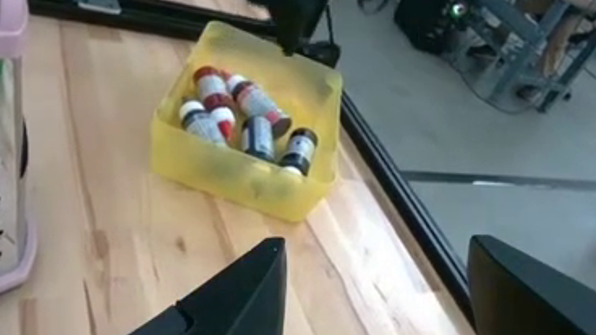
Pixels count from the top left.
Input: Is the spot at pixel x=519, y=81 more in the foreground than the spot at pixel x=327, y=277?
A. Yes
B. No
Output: B
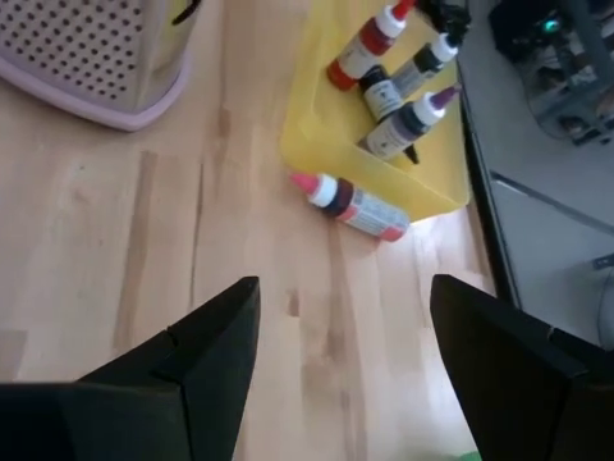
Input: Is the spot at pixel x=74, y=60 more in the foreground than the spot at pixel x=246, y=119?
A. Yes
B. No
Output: A
